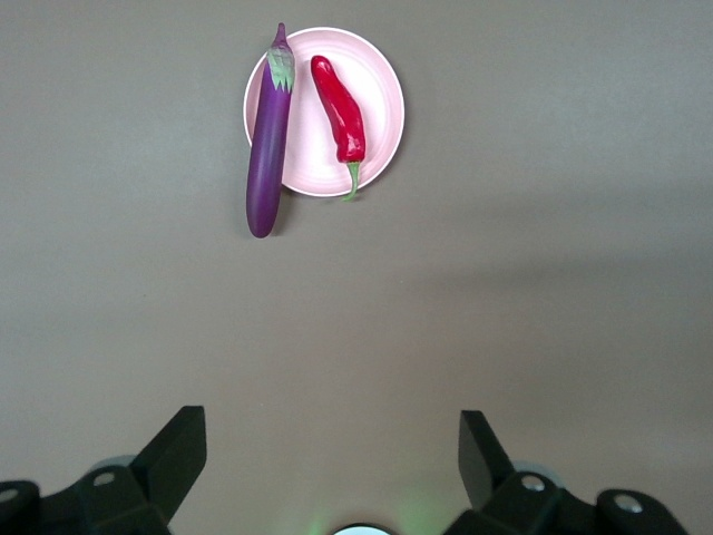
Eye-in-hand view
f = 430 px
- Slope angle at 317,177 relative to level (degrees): 22
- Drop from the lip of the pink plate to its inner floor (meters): 0.022
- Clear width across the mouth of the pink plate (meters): 0.185
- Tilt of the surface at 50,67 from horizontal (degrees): 0
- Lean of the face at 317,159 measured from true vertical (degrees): 88
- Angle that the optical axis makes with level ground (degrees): 77
